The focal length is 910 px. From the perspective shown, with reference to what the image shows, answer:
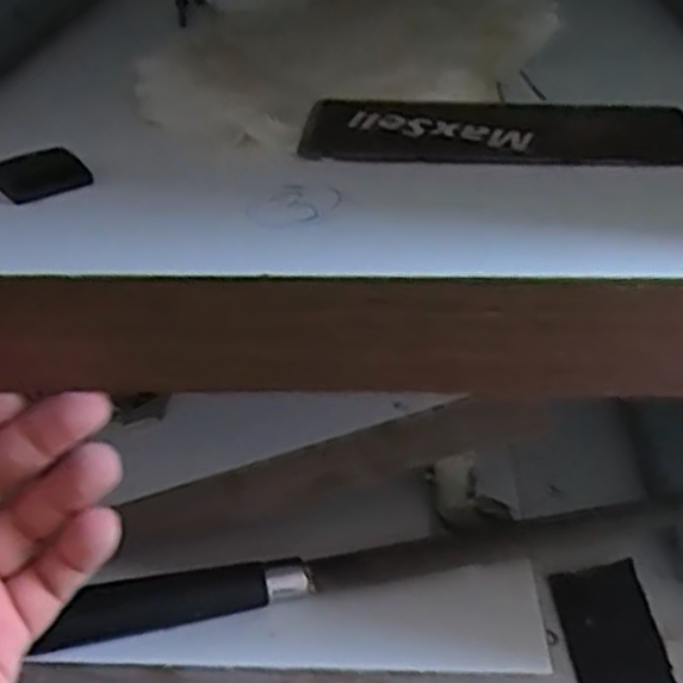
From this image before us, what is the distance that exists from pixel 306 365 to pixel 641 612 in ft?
0.74

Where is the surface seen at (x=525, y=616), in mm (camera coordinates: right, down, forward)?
(79, 120, 397)

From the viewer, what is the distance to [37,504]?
28.2 centimetres

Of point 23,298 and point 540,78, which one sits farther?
point 540,78

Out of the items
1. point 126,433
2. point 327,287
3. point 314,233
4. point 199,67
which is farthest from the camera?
point 126,433

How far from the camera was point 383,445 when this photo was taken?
1.223 feet

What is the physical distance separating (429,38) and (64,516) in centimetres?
23.6

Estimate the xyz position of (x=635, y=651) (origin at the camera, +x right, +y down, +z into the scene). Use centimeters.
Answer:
(12.4, 13.1, 38.8)

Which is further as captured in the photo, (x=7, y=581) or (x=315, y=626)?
(x=315, y=626)

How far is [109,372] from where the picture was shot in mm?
275

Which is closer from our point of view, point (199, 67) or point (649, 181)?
point (649, 181)

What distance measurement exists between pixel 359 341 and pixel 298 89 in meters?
0.14

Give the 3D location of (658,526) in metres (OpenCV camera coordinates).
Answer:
(0.150, 0.088, 0.440)

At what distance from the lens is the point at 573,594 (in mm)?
422

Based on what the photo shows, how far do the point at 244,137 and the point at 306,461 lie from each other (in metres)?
0.14

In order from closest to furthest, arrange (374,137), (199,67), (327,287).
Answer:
1. (327,287)
2. (374,137)
3. (199,67)

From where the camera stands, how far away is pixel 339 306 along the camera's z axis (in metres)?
0.25

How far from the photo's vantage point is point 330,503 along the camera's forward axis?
15.33 inches

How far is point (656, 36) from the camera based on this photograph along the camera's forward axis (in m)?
0.40

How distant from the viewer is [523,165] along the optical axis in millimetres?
315

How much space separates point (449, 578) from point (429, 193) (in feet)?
0.63

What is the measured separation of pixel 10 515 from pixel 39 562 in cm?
1.8

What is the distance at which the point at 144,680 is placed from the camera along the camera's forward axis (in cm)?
37.7
